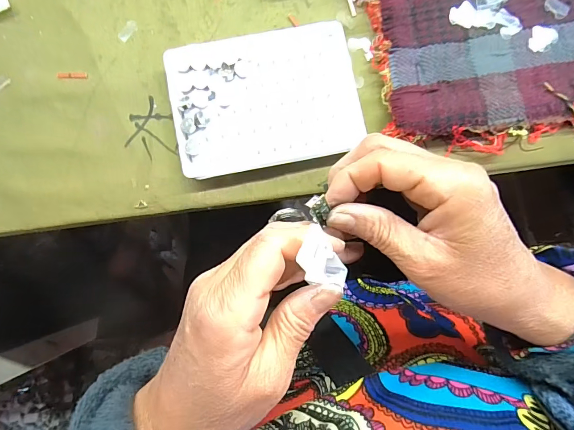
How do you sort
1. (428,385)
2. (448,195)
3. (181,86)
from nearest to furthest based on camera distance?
1. (448,195)
2. (428,385)
3. (181,86)

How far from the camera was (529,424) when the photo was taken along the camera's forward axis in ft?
0.61

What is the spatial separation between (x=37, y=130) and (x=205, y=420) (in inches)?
9.10

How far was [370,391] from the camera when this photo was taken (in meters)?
0.24

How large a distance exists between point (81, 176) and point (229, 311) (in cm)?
17.4

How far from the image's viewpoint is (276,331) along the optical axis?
171 millimetres

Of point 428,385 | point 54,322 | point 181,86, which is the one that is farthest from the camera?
point 54,322

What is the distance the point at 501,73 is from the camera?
0.846 ft

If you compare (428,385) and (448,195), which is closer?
(448,195)

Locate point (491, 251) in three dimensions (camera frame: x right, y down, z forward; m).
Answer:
(0.096, 0.017, 0.169)

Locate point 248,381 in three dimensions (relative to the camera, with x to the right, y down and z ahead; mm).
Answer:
(-17, 75, 160)

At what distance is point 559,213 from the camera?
3.198 ft

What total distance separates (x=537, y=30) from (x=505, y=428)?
10.42 inches

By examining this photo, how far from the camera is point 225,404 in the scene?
0.16 m

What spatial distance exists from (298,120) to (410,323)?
0.678 ft

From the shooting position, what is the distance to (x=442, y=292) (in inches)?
7.14

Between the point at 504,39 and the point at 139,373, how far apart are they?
0.34m

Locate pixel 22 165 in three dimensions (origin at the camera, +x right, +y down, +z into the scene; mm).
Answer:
(-192, -36, 253)

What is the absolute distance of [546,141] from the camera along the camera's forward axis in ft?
0.89

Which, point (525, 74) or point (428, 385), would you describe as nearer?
point (428, 385)

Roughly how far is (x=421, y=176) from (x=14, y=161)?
27.6 centimetres

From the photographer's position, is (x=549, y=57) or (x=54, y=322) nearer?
(x=549, y=57)

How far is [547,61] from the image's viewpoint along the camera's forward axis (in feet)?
0.85
